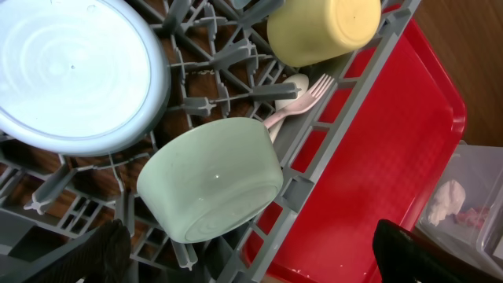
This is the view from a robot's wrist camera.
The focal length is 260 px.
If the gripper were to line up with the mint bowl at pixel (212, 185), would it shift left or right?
left

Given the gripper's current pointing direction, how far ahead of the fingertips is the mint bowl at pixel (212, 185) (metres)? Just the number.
0.068

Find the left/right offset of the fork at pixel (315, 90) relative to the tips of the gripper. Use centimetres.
right by 6.5

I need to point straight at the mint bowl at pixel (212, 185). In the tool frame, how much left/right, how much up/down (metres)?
left by 0.025, down by 0.027

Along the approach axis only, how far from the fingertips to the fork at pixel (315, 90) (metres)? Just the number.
0.184

